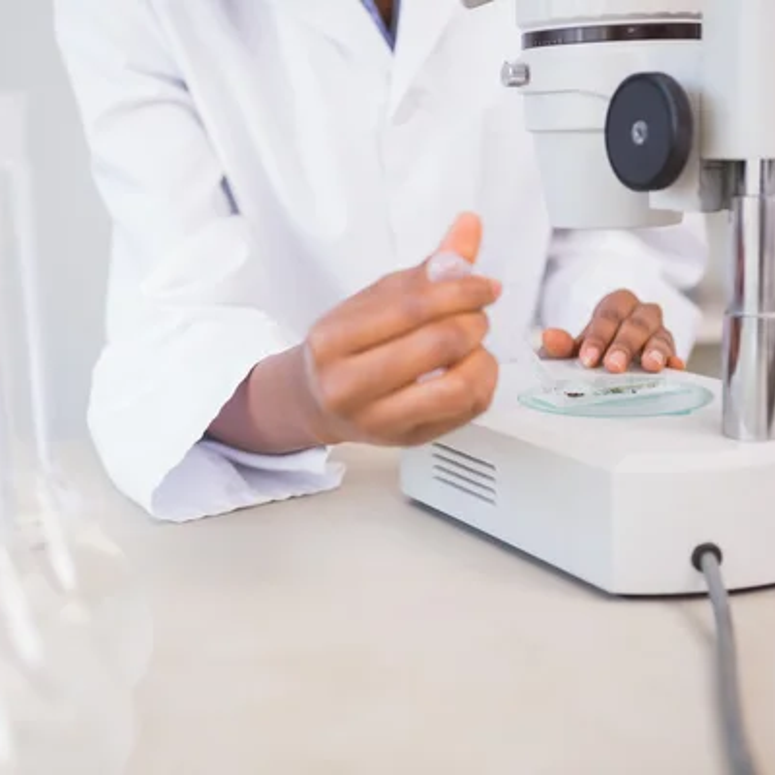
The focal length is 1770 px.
<question>Report the depth value at the petri dish at pixel (619, 398). Roughly is fine.</question>
<answer>Somewhere near 35 in.</answer>
<question>What's the span of the petri dish at pixel (619, 398) along its longest direction? Roughly is fine.</question>
<answer>around 4 in</answer>
<question>What's the distance from my viewpoint to the microscope base? Roughly is fine.</question>
<answer>Approximately 30 in.</answer>
